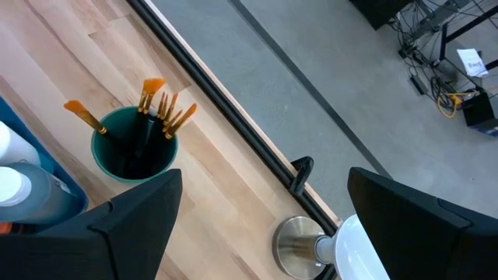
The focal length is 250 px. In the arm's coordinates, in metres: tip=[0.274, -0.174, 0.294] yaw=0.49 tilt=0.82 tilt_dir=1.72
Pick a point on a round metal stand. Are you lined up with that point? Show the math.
Round metal stand: pixel (298, 232)
Where the gripper would land, going straight down: (185, 226)
Error right in the picture ≈ 0.188 m
Error up in the picture ≈ -0.007 m
Picture right, in the arm's axes = (cos(yaw), sin(yaw)) = (cos(0.49), sin(0.49)) = (0.882, 0.471)
Picture up, in the arm's axes = (-sin(yaw), cos(yaw)) = (-0.471, 0.882)
Move = error right · picture right + error up · picture up = 0.188 · (0.882, 0.471) + (-0.007) · (-0.471, 0.882) = (0.169, 0.082) m
New position = tip + move = (0.274, -0.174) + (0.169, 0.082) = (0.443, -0.092) m
Distance to move = √(0.169² + 0.082²) = 0.188 m
Lined up (within 0.02 m)? 0.188 ≥ 0.02, so no
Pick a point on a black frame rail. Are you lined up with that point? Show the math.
Black frame rail: pixel (292, 182)
Where the gripper would land, going straight down: (185, 226)
Error right in the picture ≈ 0.182 m
Error up in the picture ≈ 0.078 m
Picture right, in the arm's axes = (cos(yaw), sin(yaw)) = (cos(0.49), sin(0.49)) = (0.882, 0.471)
Picture up, in the arm's axes = (-sin(yaw), cos(yaw)) = (-0.471, 0.882)
Move = error right · picture right + error up · picture up = 0.182 · (0.882, 0.471) + 0.078 · (-0.471, 0.882) = (0.124, 0.155) m
New position = tip + move = (0.274, -0.174) + (0.124, 0.155) = (0.398, -0.019) m
Distance to move = √(0.124² + 0.155²) = 0.198 m
Lined up (within 0.02 m)? 0.198 ≥ 0.02, so no
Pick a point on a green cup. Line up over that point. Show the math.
Green cup: pixel (118, 121)
Where the gripper would land, going straight down: (185, 226)
Error right in the picture ≈ -0.098 m
Error up in the picture ≈ 0.101 m
Picture right, in the arm's axes = (cos(yaw), sin(yaw)) = (cos(0.49), sin(0.49)) = (0.882, 0.471)
Picture up, in the arm's axes = (-sin(yaw), cos(yaw)) = (-0.471, 0.882)
Move = error right · picture right + error up · picture up = -0.098 · (0.882, 0.471) + 0.101 · (-0.471, 0.882) = (-0.134, 0.043) m
New position = tip + move = (0.274, -0.174) + (-0.134, 0.043) = (0.140, -0.131) m
Distance to move = √((-0.134)² + 0.043²) = 0.141 m
Already lined up (within 0.02 m)? 0.141 ≥ 0.02, so no
